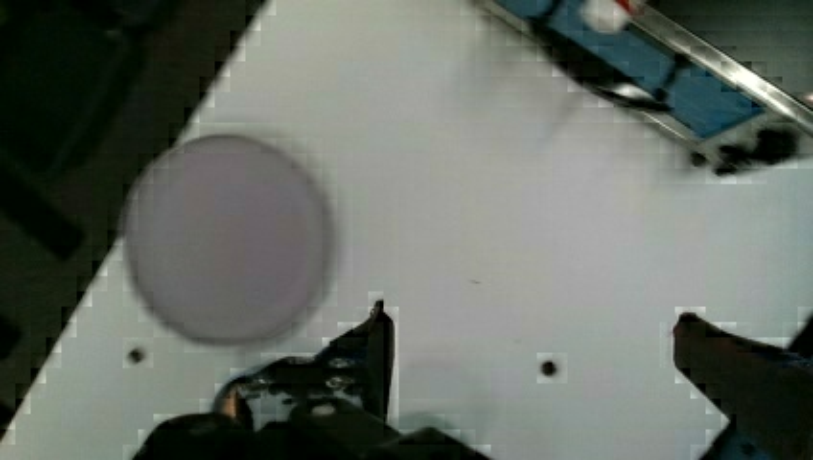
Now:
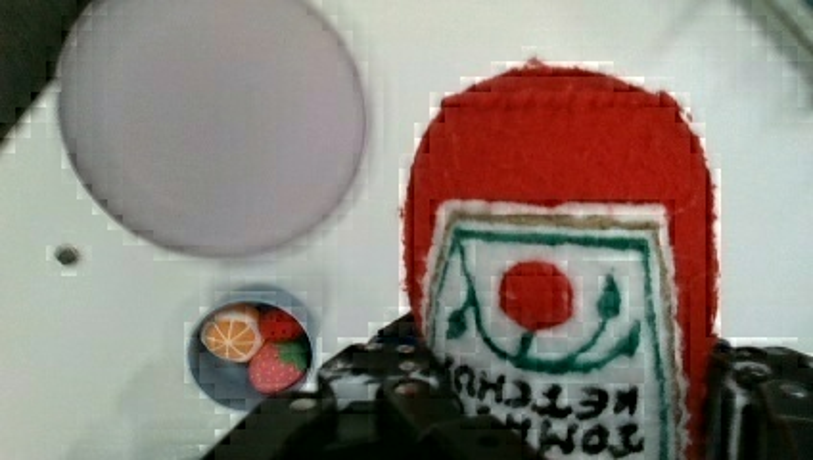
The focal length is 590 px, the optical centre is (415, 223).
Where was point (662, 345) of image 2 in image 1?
moved
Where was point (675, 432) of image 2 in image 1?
moved
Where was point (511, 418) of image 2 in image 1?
moved
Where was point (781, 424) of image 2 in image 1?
on the gripper
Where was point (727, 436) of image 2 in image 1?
on the gripper
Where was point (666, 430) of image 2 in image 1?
moved
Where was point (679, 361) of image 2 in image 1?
moved
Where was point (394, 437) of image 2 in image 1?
on the gripper
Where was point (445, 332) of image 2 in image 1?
moved
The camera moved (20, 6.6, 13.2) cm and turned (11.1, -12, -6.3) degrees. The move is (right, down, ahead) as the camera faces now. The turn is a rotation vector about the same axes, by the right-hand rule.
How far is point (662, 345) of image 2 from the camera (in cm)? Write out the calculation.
Match in image 1: it moved, so can't triangulate
Depth ~ 11.2 cm
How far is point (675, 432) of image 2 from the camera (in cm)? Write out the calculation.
Match in image 1: it moved, so can't triangulate
Depth ~ 11.4 cm
